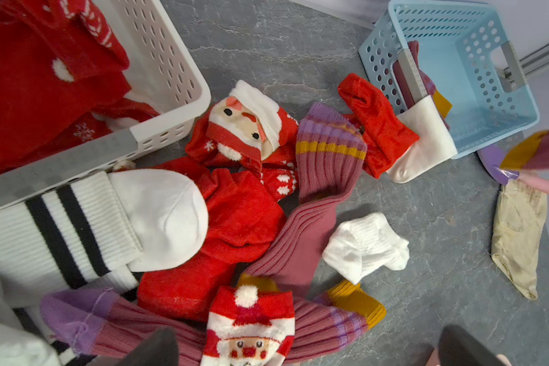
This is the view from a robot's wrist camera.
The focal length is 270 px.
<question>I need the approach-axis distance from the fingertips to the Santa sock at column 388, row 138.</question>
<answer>About 10.3 inches.</answer>
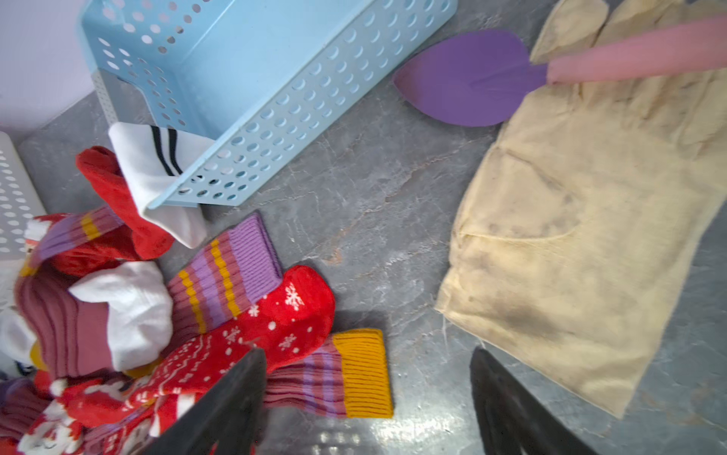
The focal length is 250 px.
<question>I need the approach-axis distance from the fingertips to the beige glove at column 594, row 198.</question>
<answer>About 3.8 inches.</answer>
